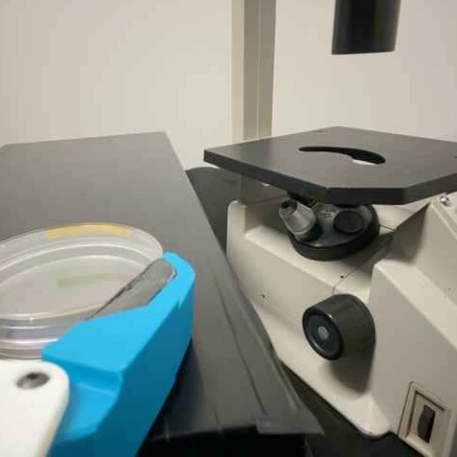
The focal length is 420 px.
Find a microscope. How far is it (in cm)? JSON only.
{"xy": [360, 229], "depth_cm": 33.2}
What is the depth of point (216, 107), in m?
0.994
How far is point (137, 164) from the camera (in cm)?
45.1
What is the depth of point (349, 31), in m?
0.301
